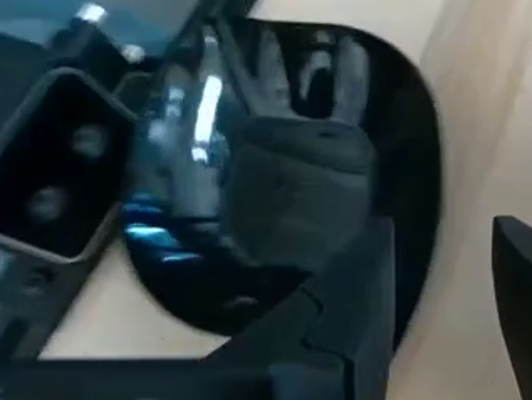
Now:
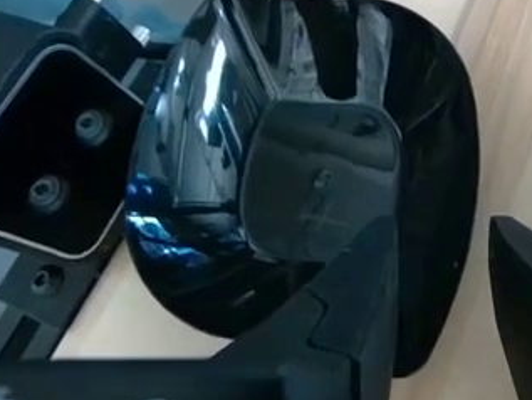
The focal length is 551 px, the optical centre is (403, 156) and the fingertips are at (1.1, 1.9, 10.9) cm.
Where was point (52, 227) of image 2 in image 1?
[51, 233]
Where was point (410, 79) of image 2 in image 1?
[382, 106]
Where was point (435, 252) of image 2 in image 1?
[407, 254]
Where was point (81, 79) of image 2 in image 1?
[81, 99]
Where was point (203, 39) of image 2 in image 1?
[194, 71]
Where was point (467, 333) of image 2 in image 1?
[434, 328]
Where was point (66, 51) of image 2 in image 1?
[70, 74]
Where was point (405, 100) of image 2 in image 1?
[377, 122]
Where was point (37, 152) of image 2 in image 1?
[39, 164]
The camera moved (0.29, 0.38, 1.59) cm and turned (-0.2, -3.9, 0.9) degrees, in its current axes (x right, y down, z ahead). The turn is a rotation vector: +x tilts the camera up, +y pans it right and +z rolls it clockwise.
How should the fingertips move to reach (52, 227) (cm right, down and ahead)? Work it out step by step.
Match in image 1: (51, 233)
Lens distortion: small
With the camera's turn undone = (51, 233) rotated by (0.2, 3.9, -0.9) degrees = (103, 233)
Disparity in x = 103 − 52 = 51 px
Pixels from centre = 103 − 403 = -300 px
Depth = (focal length × move right − pixels from centre × move ahead) ÷ disparity = (551 × 0.29 − (-300) × 1.59) ÷ 51 = (159.79 − (-477)) ÷ 51 = 636.79 ÷ 51 = 12.5 cm
Right of the camera = (x − centre x) × depth ÷ focal length = (52 − 403) × 12.5 ÷ 551 = -8.0 cm
Down from the camera = (y − centre y) × depth ÷ focal length = (227 − 156) × 12.5 ÷ 551 = 1.6 cm
Offset = (right, down, depth) − fingertips = (-8.0, 1.6, 12.5) − (1.1, 1.9, 10.9) = (-9.1, -0.3, 1.6) cm
Would closing now pinch that exact spot? no
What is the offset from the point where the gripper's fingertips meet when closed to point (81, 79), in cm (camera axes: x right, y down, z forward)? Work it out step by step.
Match in image 1: (81, 99)
Lens distortion: small
With the camera's turn undone = (81, 99) rotated by (0.2, 3.9, -0.9) degrees = (129, 104)
Disparity in x = 129 − 81 = 48 px
Pixels from centre = 129 − 403 = -274 px
Depth = (focal length × move right − pixels from centre × move ahead) ÷ disparity = (551 × 0.29 − (-274) × 1.59) ÷ 48 = (159.79 − (-435.66)) ÷ 48 = 595.45 ÷ 48 = 12.4 cm
Right of the camera = (x − centre x) × depth ÷ focal length = (81 − 403) × 12.4 ÷ 551 = -7.2 cm
Down from the camera = (y − centre y) × depth ÷ focal length = (79 − 156) × 12.4 ÷ 551 = -1.7 cm
Offset = (right, down, depth) − fingertips = (-7.2, -1.7, 12.4) − (1.1, 1.9, 10.9) = (-8.3, -3.6, 1.5) cm
Would closing now pinch that exact spot? no
